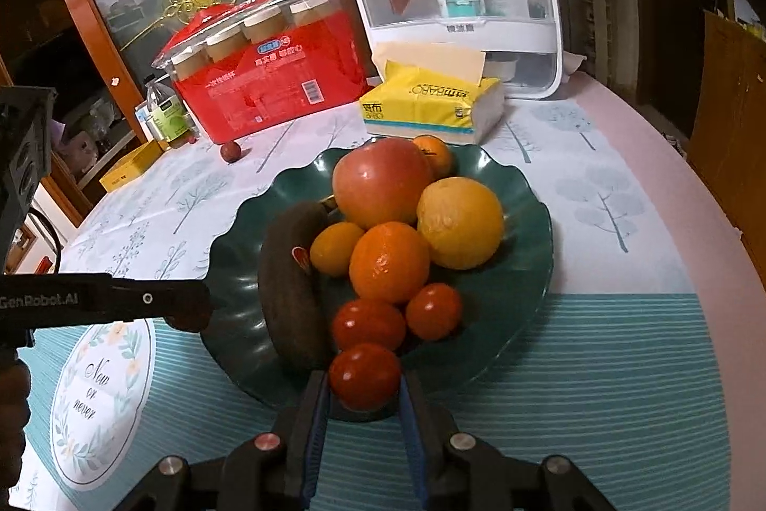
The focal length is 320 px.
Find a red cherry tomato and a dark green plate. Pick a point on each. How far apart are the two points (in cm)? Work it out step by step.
Red cherry tomato: at (366, 372), depth: about 11.2 cm
Dark green plate: at (504, 293), depth: about 16.1 cm
Offset across the image: about 8.0 cm
Depth offset = 16.1 - 11.2 = 4.9 cm
Total distance = sqrt(offset across the image^2 + depth offset^2) = sqrt(8.0^2 + 4.9^2) = 9.4 cm
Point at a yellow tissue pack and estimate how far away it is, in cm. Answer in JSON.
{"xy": [415, 100], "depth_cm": 27.0}
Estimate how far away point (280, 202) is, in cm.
27.0
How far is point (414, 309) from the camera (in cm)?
15.5
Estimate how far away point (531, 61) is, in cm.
28.5
